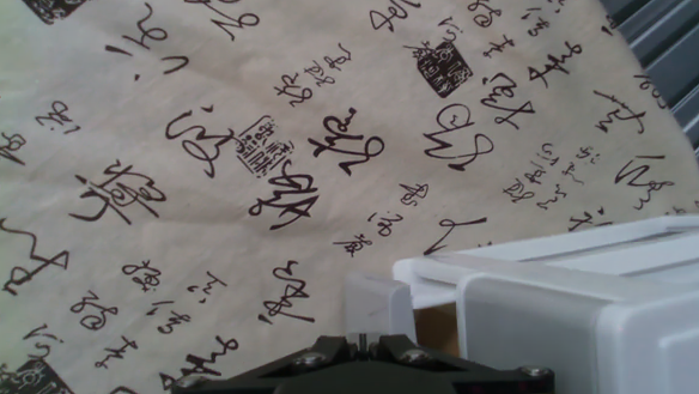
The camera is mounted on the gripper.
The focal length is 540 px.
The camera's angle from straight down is 15°.
